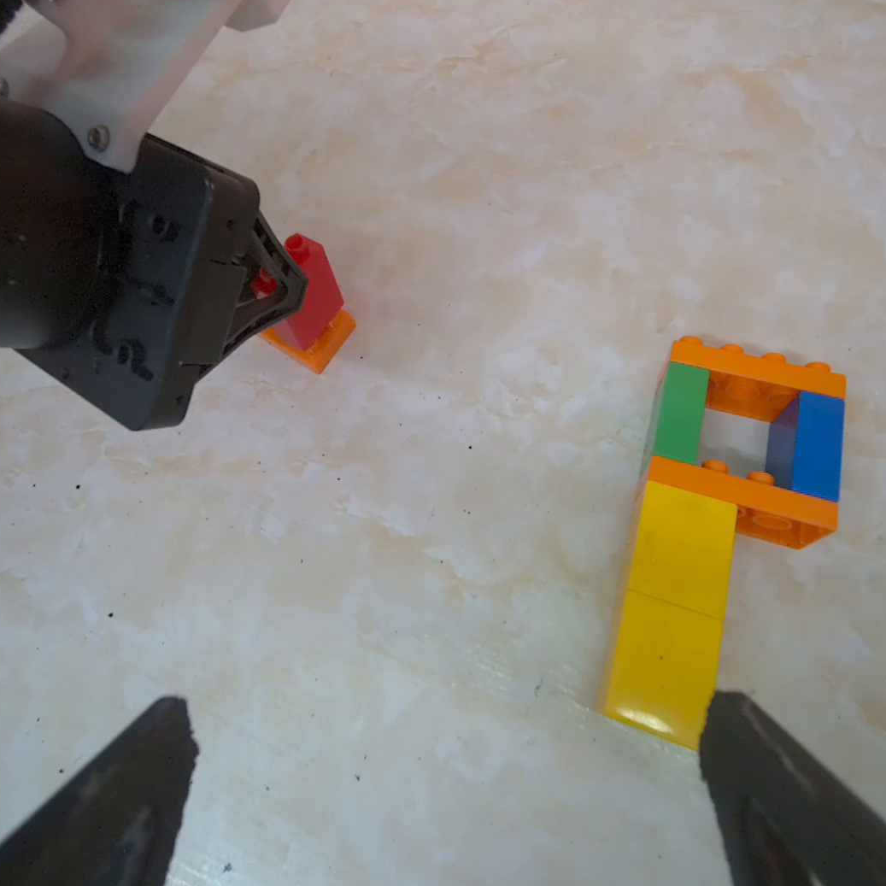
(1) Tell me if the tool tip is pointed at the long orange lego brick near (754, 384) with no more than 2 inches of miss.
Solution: No.
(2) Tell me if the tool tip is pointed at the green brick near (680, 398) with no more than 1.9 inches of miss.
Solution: No.
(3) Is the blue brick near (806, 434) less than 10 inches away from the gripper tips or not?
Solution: Yes.
